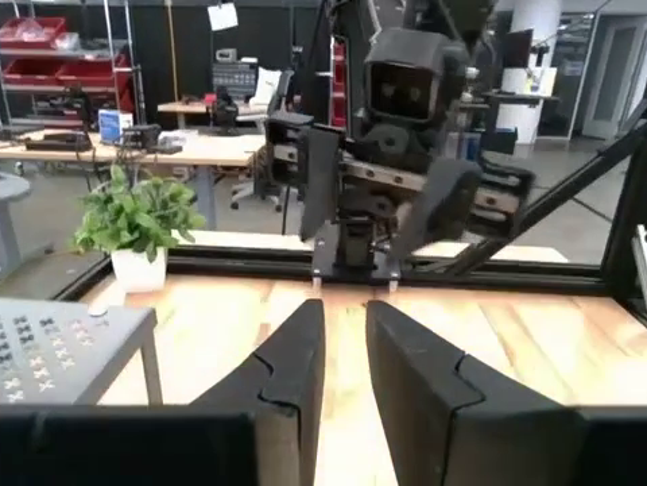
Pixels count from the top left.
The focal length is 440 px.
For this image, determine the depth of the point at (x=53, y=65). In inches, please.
Looks like 152.3 inches.
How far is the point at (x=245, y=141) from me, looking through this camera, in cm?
About 220.3 centimetres from the camera.
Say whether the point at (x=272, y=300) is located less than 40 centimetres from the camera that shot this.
no
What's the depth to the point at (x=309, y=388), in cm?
I'd estimate 6.8 centimetres.
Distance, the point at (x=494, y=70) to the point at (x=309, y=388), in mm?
roughly 4215 millimetres
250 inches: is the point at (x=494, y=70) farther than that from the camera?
no
